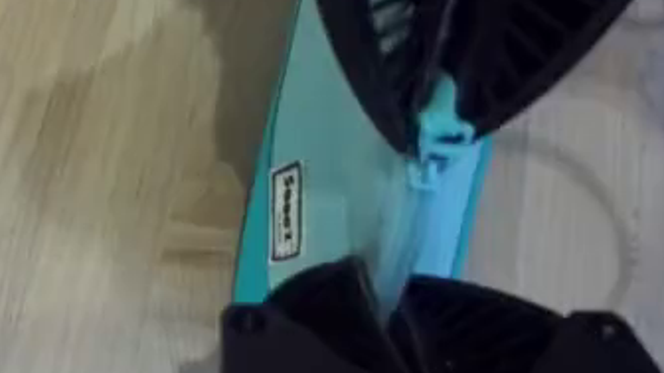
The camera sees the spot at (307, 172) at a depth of 22 centimeters.
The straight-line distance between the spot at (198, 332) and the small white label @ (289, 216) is 7 centimeters.
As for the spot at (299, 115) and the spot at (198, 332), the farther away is the spot at (198, 332).
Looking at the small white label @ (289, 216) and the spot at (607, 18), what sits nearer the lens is the spot at (607, 18).
